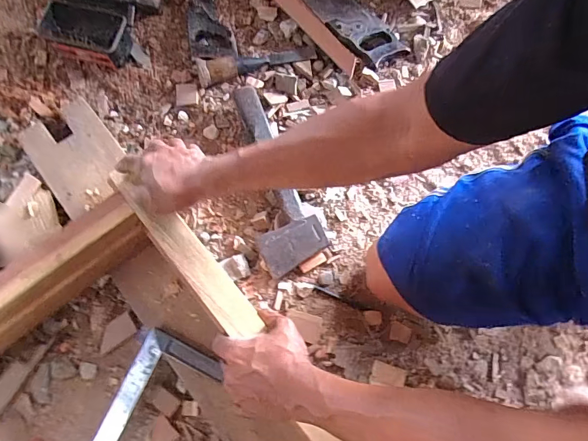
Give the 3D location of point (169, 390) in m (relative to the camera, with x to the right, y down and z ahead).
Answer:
(-0.188, 0.257, 0.599)

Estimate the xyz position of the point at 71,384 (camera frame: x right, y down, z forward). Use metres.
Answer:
(-0.335, 0.247, 0.599)

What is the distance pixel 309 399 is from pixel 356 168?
0.774 feet

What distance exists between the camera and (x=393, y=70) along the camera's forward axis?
2.545 feet

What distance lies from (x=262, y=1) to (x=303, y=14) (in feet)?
0.31

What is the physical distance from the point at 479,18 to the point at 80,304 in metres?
0.93

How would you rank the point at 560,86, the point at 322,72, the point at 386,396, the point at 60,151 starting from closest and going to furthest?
1. the point at 560,86
2. the point at 386,396
3. the point at 60,151
4. the point at 322,72

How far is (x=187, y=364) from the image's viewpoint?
1.859 ft

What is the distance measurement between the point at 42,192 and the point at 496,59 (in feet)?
2.16

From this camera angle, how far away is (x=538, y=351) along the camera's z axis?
64.9 cm

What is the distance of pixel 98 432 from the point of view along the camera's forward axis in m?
0.58

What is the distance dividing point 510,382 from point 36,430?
0.73 metres

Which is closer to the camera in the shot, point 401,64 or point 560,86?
point 560,86

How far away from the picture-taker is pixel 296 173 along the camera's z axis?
0.42 m

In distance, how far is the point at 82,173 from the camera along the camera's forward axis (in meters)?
0.65

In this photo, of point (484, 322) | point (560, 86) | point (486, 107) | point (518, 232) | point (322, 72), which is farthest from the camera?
point (322, 72)

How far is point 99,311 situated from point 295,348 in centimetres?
35.7

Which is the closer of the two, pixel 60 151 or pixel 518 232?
pixel 518 232

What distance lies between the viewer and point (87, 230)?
20.42 inches

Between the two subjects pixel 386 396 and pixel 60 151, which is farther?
pixel 60 151

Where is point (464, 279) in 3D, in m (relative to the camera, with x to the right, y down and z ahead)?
(0.215, 0.074, 0.500)

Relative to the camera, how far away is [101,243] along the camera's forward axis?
0.53 metres

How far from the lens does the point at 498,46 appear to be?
256 millimetres
